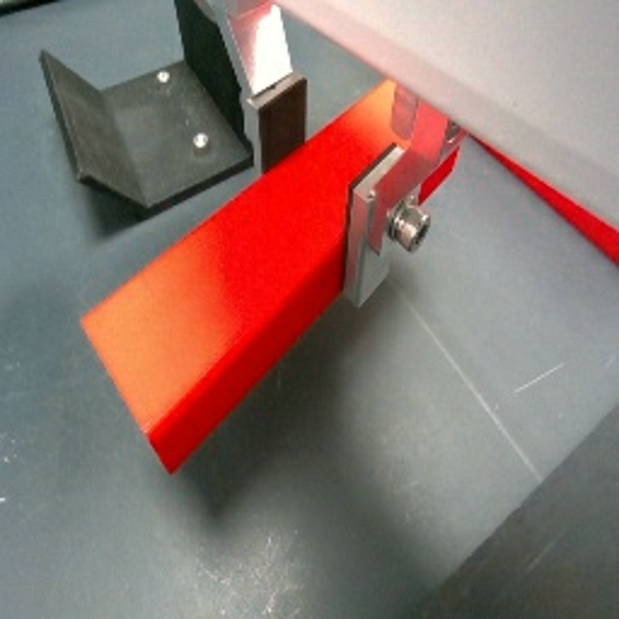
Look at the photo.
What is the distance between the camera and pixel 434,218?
232 mm.
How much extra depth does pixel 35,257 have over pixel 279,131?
59 mm.
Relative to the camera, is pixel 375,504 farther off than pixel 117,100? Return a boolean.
False
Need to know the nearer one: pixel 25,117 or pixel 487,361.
Pixel 487,361.
